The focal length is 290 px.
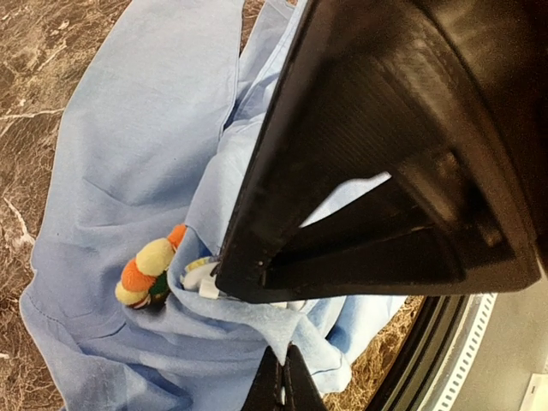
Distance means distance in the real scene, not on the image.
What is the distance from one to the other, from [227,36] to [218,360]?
315 mm

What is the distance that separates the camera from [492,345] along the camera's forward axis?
0.328 meters

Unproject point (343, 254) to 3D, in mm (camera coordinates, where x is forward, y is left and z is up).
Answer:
(69, -18, -12)

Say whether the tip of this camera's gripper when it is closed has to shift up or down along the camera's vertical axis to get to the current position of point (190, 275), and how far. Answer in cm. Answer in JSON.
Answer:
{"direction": "up", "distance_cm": 3.2}

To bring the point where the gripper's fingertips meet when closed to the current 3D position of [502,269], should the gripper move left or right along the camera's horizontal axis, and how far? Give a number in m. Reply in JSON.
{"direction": "right", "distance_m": 0.039}

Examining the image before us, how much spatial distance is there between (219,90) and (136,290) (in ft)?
0.719

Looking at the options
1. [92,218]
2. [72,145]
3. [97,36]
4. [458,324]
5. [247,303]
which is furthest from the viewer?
[458,324]

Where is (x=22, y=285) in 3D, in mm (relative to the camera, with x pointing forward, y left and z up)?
(185, 215, -71)

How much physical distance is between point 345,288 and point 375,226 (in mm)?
16

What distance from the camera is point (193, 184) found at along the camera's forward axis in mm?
242

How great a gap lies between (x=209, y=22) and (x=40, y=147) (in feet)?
0.741

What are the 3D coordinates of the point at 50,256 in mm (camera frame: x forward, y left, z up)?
(182, 170, -41)

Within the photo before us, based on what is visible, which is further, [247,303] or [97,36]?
[97,36]

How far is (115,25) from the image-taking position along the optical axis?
257 millimetres

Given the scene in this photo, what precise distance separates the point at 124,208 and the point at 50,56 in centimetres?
20.5

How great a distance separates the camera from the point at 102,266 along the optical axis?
186 millimetres

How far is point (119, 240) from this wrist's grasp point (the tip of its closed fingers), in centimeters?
15.6

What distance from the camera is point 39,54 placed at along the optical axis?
0.226 meters

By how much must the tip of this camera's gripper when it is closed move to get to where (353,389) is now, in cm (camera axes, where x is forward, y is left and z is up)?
(16.2, -8.4, -13.7)

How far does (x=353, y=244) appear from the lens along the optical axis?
69 mm

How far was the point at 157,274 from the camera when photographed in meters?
0.117

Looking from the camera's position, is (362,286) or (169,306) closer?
(362,286)

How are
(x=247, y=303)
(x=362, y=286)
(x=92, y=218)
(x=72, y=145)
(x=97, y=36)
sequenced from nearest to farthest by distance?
1. (x=362, y=286)
2. (x=247, y=303)
3. (x=92, y=218)
4. (x=72, y=145)
5. (x=97, y=36)

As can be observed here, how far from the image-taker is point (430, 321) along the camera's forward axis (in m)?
0.300

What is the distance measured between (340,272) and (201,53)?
28.9cm

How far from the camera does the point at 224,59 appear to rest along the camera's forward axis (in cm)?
28.5

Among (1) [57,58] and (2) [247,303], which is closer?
(2) [247,303]
